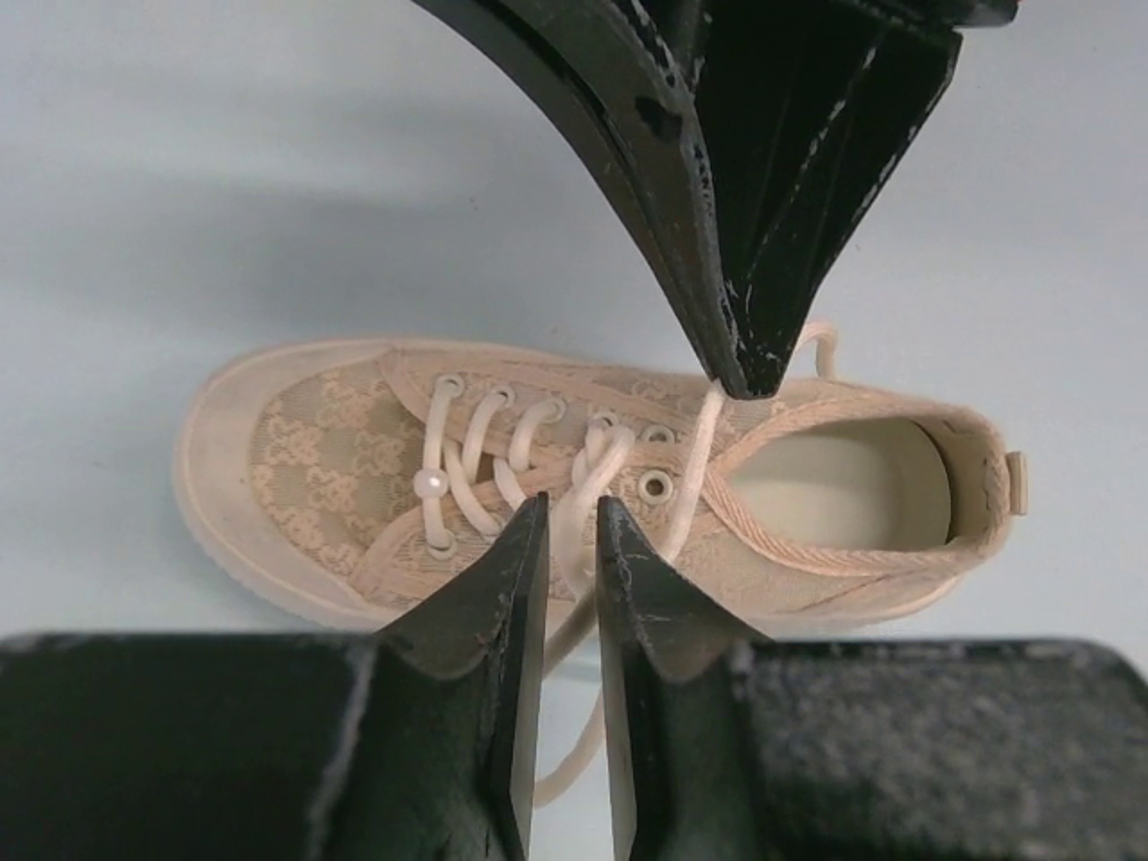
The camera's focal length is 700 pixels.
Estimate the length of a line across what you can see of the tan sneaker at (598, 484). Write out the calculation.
True span ≈ 22.4 cm
Opposite edges: (178, 496), (1023, 473)
Span in pixels = √((1023 - 178)² + (496 - 473)²) = 845 px
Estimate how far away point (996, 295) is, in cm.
27.3
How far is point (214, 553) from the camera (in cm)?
20.5
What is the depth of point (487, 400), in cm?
20.0
